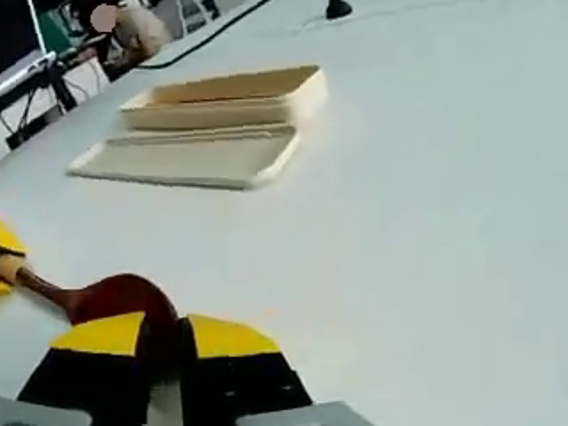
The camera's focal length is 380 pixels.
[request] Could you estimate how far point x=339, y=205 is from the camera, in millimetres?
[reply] ~163 mm
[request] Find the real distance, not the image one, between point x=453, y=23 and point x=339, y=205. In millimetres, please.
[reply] ~244 mm
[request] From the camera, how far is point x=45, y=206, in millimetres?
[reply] ~271 mm
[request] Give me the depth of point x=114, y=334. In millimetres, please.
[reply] ~88 mm
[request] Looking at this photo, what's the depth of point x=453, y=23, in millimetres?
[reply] ~288 mm
